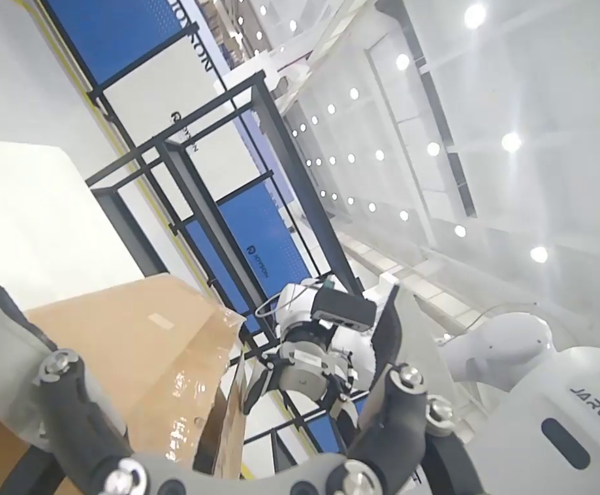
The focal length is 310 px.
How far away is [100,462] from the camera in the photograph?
52 mm

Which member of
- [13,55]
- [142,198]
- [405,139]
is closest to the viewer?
[13,55]

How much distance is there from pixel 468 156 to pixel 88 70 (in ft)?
16.19

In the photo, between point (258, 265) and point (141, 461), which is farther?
point (258, 265)

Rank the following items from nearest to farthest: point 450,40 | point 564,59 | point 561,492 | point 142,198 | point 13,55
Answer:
point 561,492 < point 13,55 < point 142,198 < point 564,59 < point 450,40

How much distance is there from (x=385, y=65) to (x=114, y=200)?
16.769ft

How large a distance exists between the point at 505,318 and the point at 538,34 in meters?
4.57

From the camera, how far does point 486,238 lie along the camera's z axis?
5343 millimetres

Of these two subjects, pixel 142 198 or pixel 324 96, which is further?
pixel 324 96

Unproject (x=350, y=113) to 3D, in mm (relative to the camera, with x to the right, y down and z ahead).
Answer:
(876, -2345, 5933)

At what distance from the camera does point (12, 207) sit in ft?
1.21

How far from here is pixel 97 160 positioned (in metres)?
2.15

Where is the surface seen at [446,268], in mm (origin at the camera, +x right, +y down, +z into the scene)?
(2473, 362, 5785)

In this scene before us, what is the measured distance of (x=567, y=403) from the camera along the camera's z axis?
15.58 inches

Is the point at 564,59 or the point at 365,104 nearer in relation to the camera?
the point at 564,59

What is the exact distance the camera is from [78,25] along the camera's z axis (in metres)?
2.40

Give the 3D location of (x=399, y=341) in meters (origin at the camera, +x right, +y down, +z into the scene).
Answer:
(0.031, 0.030, 0.102)

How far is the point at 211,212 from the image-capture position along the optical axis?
1167 mm

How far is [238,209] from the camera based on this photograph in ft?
10.11

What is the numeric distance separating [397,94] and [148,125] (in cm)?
398.9

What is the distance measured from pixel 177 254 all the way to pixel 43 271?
269.5 cm

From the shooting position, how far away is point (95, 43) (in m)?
2.47

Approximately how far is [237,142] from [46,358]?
10.244ft
